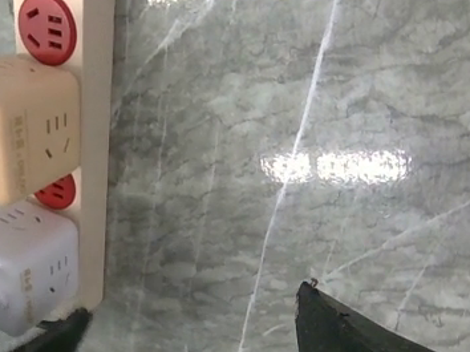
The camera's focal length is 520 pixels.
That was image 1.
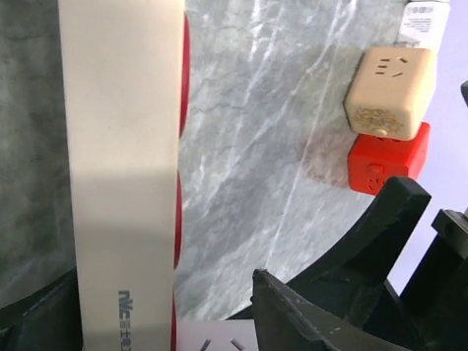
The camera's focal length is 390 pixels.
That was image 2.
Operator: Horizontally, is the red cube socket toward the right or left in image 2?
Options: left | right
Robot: right
